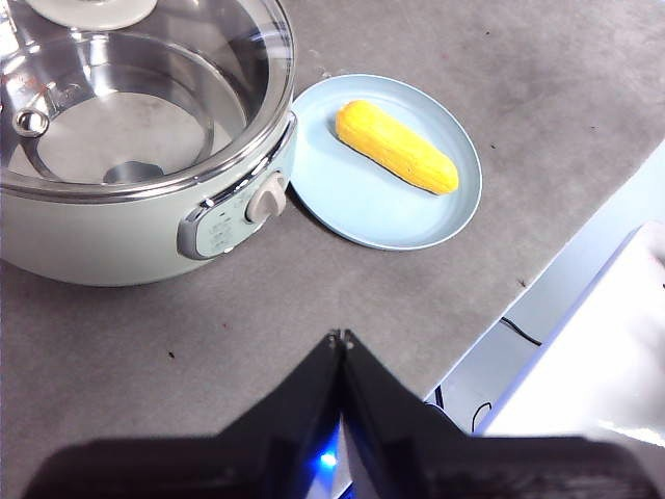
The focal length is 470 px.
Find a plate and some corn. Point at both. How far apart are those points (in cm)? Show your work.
Plate: pixel (364, 208), depth ≈ 43.5 cm
Corn: pixel (396, 148), depth ≈ 44.3 cm
Difference across the image ≈ 6.5 cm
Depth difference = 44.3 − 43.5 = 0.8 cm
Distance = √(difference across the image² + depth difference²) = √(6.5² + 0.8²) = 6.5 cm
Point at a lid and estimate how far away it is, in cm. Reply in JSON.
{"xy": [208, 72], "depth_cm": 39.6}
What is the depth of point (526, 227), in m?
0.480
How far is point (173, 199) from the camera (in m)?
0.259
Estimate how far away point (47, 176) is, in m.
0.354
